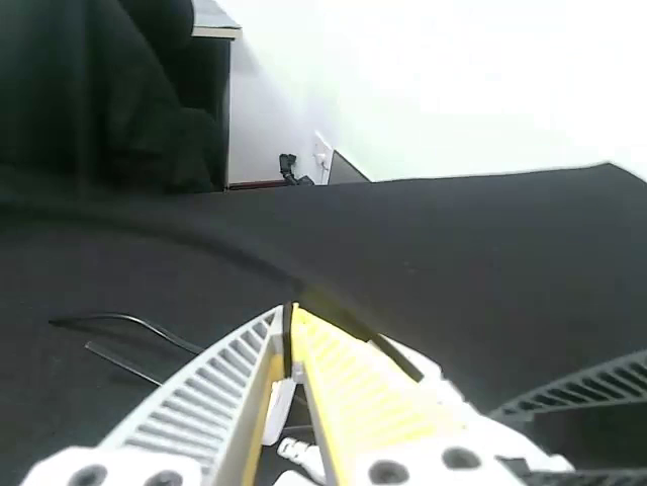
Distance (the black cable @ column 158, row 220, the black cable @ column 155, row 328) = 15.2 centimeters.
